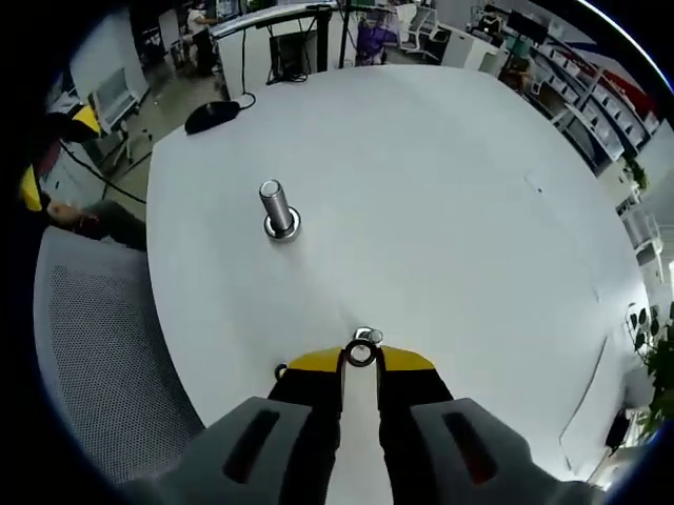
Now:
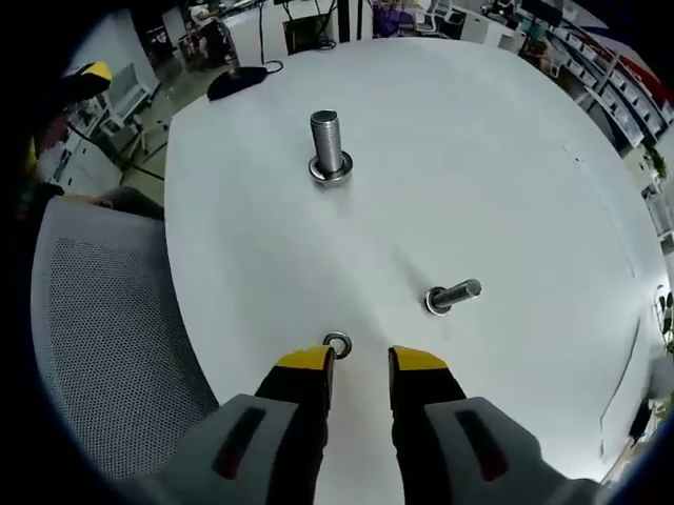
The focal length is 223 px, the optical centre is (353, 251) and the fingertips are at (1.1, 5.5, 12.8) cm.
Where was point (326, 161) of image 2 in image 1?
[277, 221]
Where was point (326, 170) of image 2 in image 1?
[278, 228]
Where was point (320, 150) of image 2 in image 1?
[271, 214]
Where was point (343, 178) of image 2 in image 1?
[294, 234]
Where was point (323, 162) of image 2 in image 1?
[275, 222]
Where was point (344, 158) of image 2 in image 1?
[295, 215]
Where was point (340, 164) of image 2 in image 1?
[290, 223]
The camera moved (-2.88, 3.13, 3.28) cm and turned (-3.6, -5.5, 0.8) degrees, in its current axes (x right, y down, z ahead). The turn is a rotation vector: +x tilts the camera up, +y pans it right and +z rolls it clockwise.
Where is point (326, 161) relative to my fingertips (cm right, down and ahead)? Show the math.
In image 1: (277, 221)
Lens distortion: too large to triangulate
Depth by eye ≈ 16.0 cm
Right of the camera ≈ -2.0 cm
Down from the camera ≈ -6.9 cm
Offset = (right, down, depth) - fingertips = (-2.0, -6.9, 16.0) - (1.1, 5.5, 12.8) = (-3.1, -12.4, 3.2) cm
Between the fingers? no
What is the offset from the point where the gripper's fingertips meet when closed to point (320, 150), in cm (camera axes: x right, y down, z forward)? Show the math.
In image 1: (271, 214)
Lens distortion: too large to triangulate
Depth by eye ≈ 15.0 cm
Right of the camera ≈ -2.4 cm
Down from the camera ≈ -7.3 cm
Offset = (right, down, depth) - fingertips = (-2.4, -7.3, 15.0) - (1.1, 5.5, 12.8) = (-3.5, -12.8, 2.2) cm
Between the fingers? no
